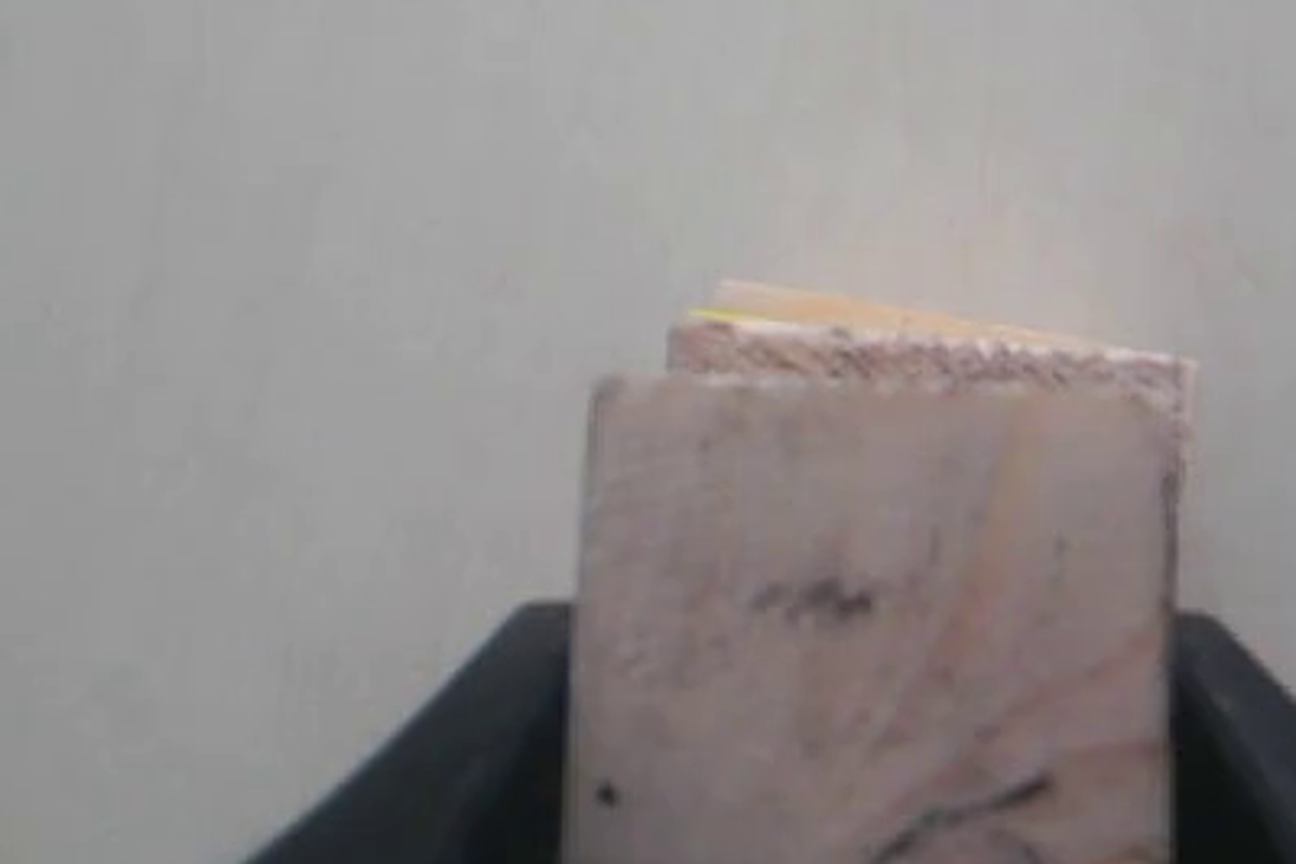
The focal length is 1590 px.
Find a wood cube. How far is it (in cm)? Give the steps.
Location: (865, 716)
Edges: (573, 685), (1163, 709)
Size in the image = √((1163 - 573)² + (709 - 685)²) = 590 px
True size ≈ 3.7 cm
Distance = focal length · true size / size in the image = 1590 · 3.7 / 590 = 10.0 cm
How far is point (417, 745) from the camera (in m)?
0.093
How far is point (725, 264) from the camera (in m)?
0.342
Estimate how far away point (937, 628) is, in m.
0.100
